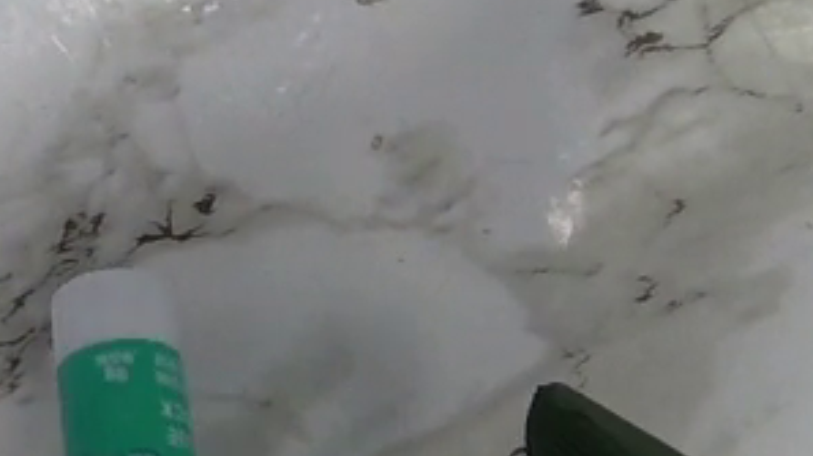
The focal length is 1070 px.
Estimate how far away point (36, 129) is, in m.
0.171
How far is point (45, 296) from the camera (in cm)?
17.9
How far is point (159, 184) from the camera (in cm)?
17.2
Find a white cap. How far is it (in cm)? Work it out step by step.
Location: (99, 304)
Opposite edges: (52, 320), (171, 303)
Apparent span = √((171 − 52)² + (320 − 303)²) = 120 px
Real span ≈ 1.9 cm
Depth = focal length × real span ÷ apparent span = 1070 × 1.9 ÷ 120 = 16.9 cm
